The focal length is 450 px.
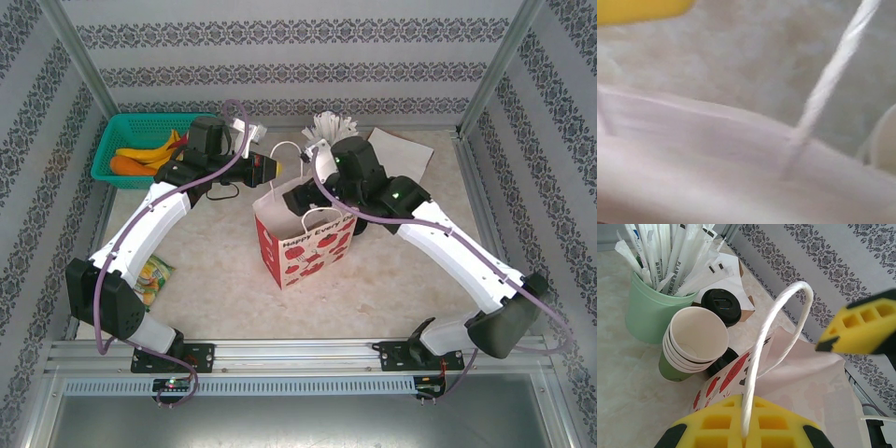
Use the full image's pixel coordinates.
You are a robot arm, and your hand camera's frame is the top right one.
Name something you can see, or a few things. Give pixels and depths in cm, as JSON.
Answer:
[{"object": "bag", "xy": [708, 156], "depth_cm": 19.3}]

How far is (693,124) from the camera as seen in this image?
170 millimetres

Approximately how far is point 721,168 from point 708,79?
24.8 centimetres

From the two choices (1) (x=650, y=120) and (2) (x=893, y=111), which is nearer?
(1) (x=650, y=120)

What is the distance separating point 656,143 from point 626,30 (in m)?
0.30

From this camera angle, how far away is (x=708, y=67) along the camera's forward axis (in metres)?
0.45

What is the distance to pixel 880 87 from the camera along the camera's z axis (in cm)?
44.5

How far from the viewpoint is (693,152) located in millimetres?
192

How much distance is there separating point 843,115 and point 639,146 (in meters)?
0.27

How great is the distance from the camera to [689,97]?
434 mm

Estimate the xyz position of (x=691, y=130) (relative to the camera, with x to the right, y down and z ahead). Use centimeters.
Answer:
(-2.1, 0.7, 17.5)

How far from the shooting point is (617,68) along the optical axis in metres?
0.44

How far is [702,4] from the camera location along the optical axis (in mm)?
474

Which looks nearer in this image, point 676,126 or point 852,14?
point 676,126

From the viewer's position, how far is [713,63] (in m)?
0.45

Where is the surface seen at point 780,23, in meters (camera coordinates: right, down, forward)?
(0.035, -0.093, 0.469)

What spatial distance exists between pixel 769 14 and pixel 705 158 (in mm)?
307

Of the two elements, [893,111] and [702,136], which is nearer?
[702,136]
